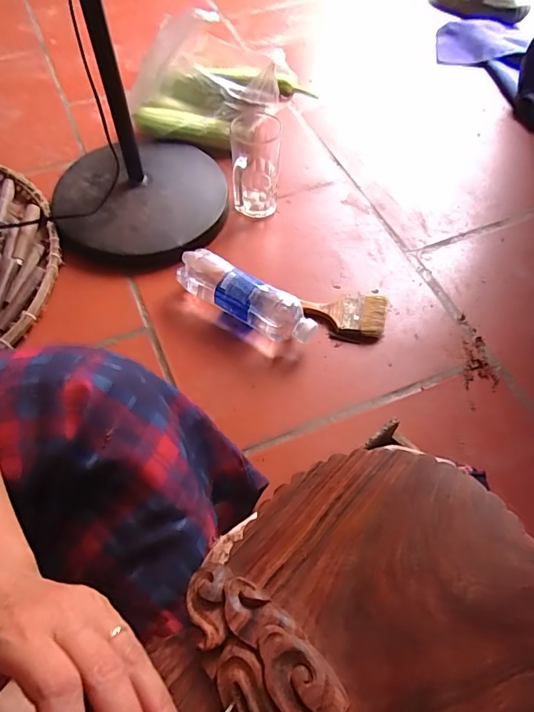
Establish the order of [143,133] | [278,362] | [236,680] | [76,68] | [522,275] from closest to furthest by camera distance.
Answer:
1. [236,680]
2. [278,362]
3. [522,275]
4. [143,133]
5. [76,68]

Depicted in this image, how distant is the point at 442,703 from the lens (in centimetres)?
20.0

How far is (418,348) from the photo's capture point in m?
0.639

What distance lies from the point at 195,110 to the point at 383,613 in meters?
0.829

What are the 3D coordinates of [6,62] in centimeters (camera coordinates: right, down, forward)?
(-54.7, -60.7, 104.4)

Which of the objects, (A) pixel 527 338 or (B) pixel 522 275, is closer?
(A) pixel 527 338

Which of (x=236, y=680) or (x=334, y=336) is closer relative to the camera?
(x=236, y=680)

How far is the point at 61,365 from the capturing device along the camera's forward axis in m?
0.368

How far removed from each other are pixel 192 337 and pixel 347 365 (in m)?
0.216

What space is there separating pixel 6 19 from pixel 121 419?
124.7 centimetres

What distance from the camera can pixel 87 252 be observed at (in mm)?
707

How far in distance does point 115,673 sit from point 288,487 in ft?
0.468

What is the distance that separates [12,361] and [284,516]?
25.7cm

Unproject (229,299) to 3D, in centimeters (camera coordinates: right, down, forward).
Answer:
(-4.9, -6.9, 61.7)

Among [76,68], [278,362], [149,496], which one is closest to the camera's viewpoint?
[149,496]

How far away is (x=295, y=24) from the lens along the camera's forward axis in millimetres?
1177

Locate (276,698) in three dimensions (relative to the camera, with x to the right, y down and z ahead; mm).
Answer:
(5, 167, 206)

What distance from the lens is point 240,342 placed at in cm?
63.6

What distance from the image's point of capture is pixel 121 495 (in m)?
0.357

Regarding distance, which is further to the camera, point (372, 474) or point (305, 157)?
point (305, 157)

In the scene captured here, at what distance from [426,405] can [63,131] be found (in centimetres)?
82.1

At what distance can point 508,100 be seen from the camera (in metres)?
1.010

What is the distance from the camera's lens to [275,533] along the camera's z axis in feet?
0.910
